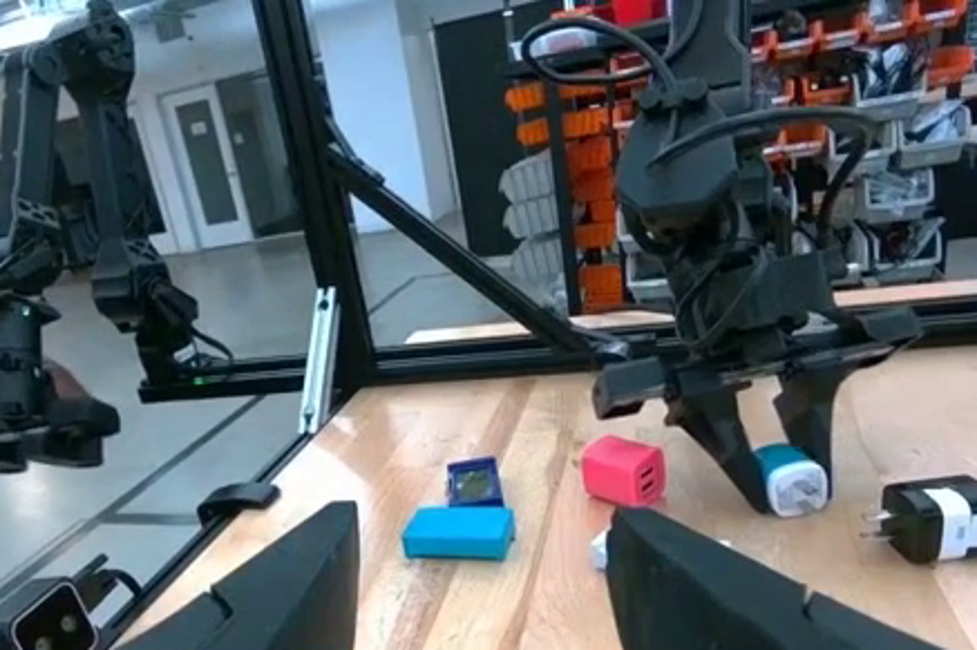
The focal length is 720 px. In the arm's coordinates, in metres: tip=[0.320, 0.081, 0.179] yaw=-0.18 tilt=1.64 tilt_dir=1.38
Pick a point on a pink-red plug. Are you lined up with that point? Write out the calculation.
Pink-red plug: pixel (624, 472)
Going straight down, the gripper lands: below the image
Error right in the image ~ 0.095 m
Error up in the image ~ 0.300 m
Image right, in the arm's axes = (cos(yaw), sin(yaw)) = (cos(-0.18), sin(-0.18)) = (0.984, -0.179)
Image up, in the arm's axes = (-sin(yaw), cos(yaw)) = (0.179, 0.984)
Move = error right * image right + error up * image up = 0.095 * (0.984, -0.179) + 0.300 * (0.179, 0.984) = (0.147, 0.278) m
New position = tip + move = (0.320, 0.081) + (0.147, 0.278) = (0.467, 0.359) m
Length of the move = sqrt(0.147**2 + 0.278**2) = 0.314 m
Lined up (within 0.02 m)? 0.314 >= 0.02, so no
